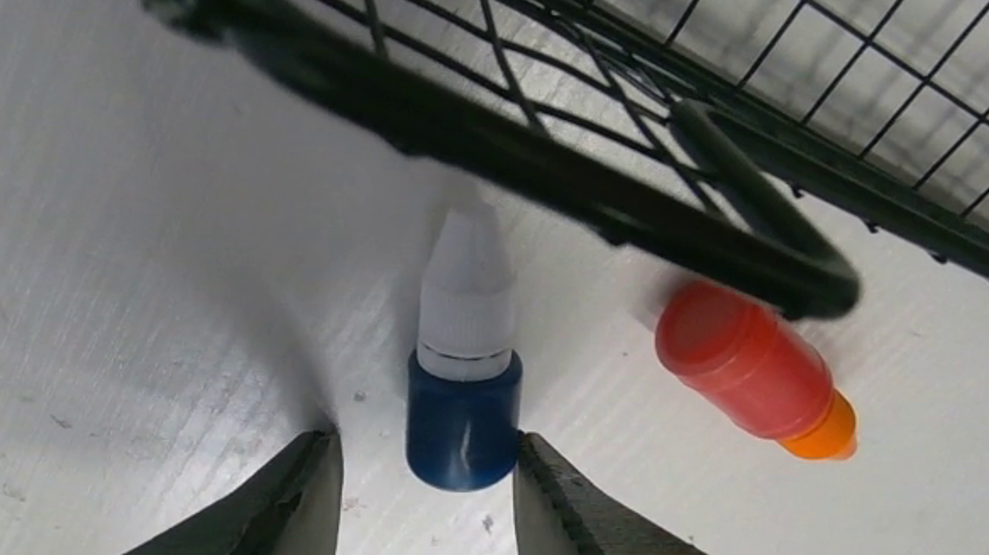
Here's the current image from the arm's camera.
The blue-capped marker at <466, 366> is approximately 1.6 centimetres in width.
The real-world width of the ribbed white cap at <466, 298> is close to 1.6 centimetres.
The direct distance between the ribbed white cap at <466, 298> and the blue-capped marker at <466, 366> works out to 1.2 centimetres.
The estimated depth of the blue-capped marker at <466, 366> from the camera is 12.8 centimetres.
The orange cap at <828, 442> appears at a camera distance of 15.4 centimetres.
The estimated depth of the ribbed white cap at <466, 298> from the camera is 12.5 centimetres.
